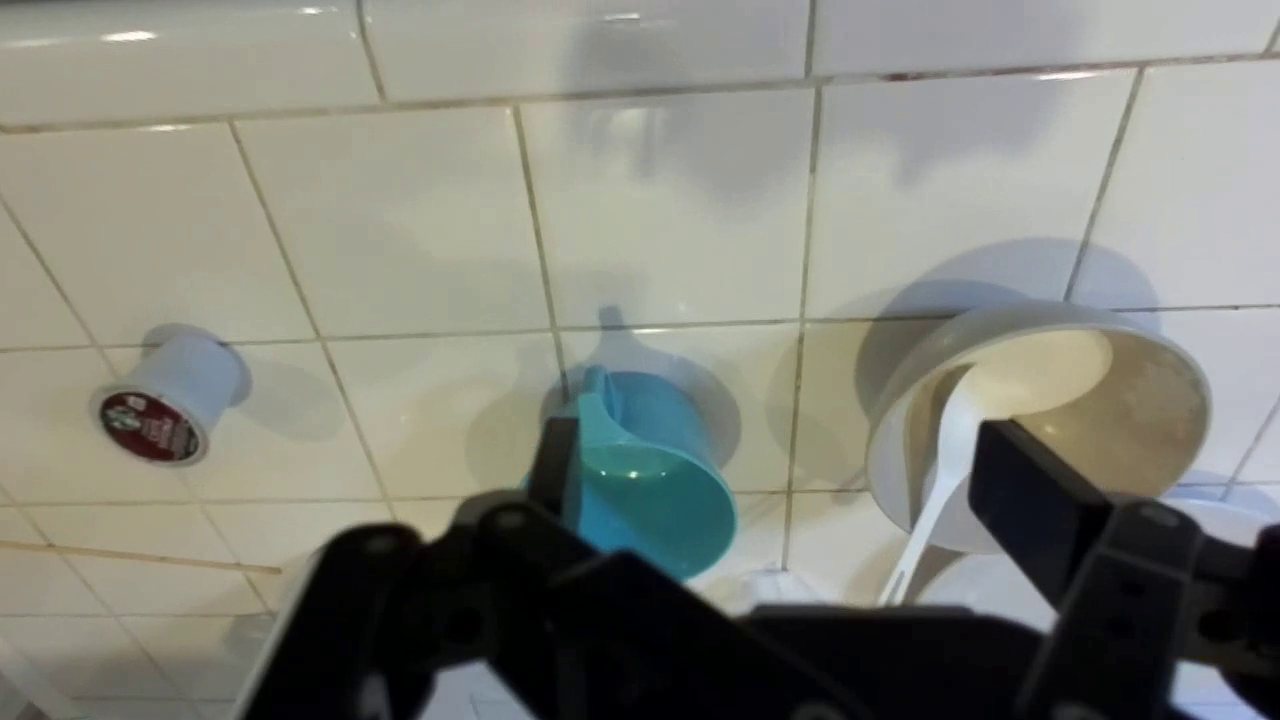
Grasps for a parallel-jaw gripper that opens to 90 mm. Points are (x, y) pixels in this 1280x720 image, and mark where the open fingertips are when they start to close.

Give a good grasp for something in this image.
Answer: [[109, 338], [255, 426]]

